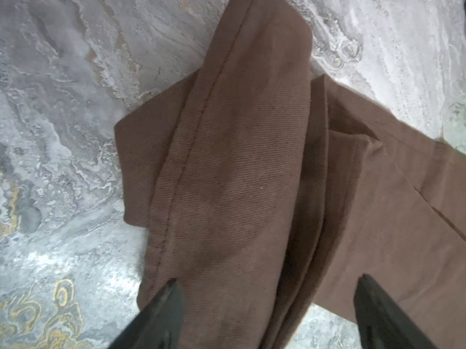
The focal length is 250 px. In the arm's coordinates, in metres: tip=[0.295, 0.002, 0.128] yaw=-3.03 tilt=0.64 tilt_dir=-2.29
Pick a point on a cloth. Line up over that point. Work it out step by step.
Cloth: at (287, 192)
Where the gripper would land: (213, 234)
Error right in the picture ≈ 0.044 m
Error up in the picture ≈ 0.021 m
Picture right, in the arm's axes = (cos(yaw), sin(yaw)) = (cos(-3.03), sin(-3.03)) = (-0.994, -0.111)
Picture up, in the arm's axes = (-sin(yaw), cos(yaw)) = (0.111, -0.994)
Move = error right · picture right + error up · picture up = 0.044 · (-0.994, -0.111) + 0.021 · (0.111, -0.994) = (-0.041, -0.026) m
New position = tip + move = (0.295, 0.002) + (-0.041, -0.026) = (0.254, -0.024) m
Length of the move = √((-0.041)² + (-0.026)²) = 0.049 m
Lined up before the move (within 0.02 m)? 0.049 ≥ 0.02, so no
